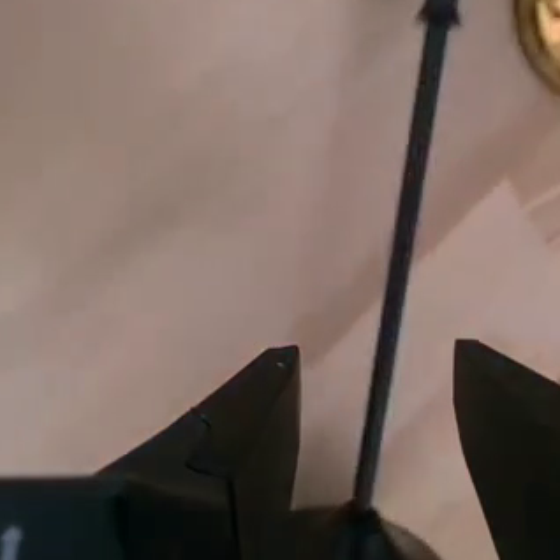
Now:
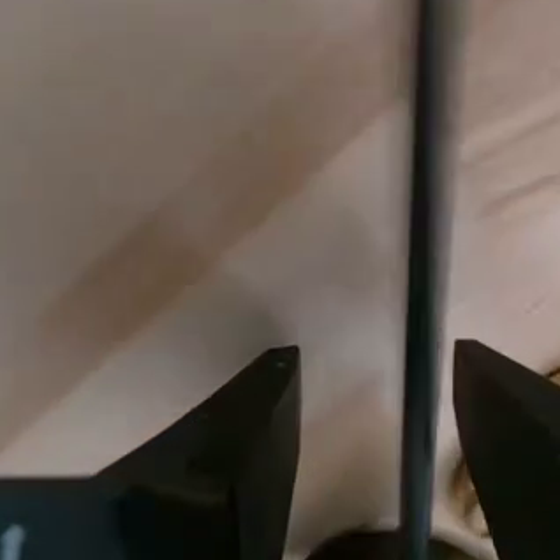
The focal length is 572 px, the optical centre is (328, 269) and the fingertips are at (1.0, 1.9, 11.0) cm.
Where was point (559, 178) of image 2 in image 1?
out of view
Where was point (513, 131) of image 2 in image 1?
[556, 196]
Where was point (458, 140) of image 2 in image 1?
[526, 201]
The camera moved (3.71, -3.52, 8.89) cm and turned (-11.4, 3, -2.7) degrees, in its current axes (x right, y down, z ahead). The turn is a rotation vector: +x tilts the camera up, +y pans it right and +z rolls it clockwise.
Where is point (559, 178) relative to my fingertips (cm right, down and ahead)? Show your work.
Match in image 1: out of view, so can't triangulate
Depth: about 11.5 cm
Right of the camera = (x - centre x) * depth / focal length = (559 - 328) * 11.5 / 572 = 4.6 cm
Down from the camera = (y - centre y) * depth / focal length = (178 - 269) * 11.5 / 572 = -1.8 cm
From the fingertips = (right, down, depth) - fingertips = (4.6, -1.8, 11.5) - (1.0, 1.9, 11.0) = (3.6, -3.7, 0.5) cm
Between the fingers? no
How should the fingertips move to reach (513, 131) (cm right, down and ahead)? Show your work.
Match in image 1: (556, 196)
Lens distortion: small
Corrected for the turn = (556, 196) rotated by (11.4, -3, 2.7) degrees = (537, 89)
Parallax in y = 89 - 131 = -42 px
Pixels from centre = 89 - 269 = -180 px
Depth = (focal length * move down - pixels from centre * move ahead) / parallax = (572 * (-3.52) - (-180) * 8.89) / (-42) = (-2013.44 - (-1600.2)) / (-42) = -413.24 / (-42) = 9.8 cm
Right of the camera = (x - centre x) * depth / focal length = (513 - 328) * 9.8 / 572 = 3.2 cm
Down from the camera = (y - centre y) * depth / focal length = (131 - 269) * 9.8 / 572 = -2.4 cm
From the fingertips = (right, down, depth) - fingertips = (3.2, -2.4, 9.8) - (1.0, 1.9, 11.0) = (2.2, -4.3, -1.2) cm
Between the fingers? no
